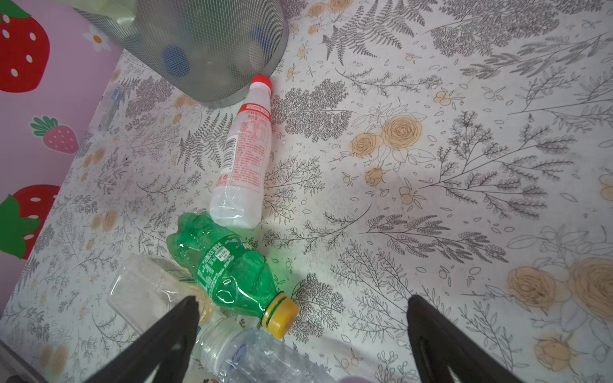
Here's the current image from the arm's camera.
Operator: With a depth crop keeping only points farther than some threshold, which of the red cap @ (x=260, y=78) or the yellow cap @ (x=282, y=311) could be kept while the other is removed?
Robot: the red cap
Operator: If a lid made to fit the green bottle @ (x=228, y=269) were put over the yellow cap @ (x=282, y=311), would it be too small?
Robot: no
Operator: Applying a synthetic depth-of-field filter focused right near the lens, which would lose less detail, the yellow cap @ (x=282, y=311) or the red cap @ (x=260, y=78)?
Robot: the yellow cap
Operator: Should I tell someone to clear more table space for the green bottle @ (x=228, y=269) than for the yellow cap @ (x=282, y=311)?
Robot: yes
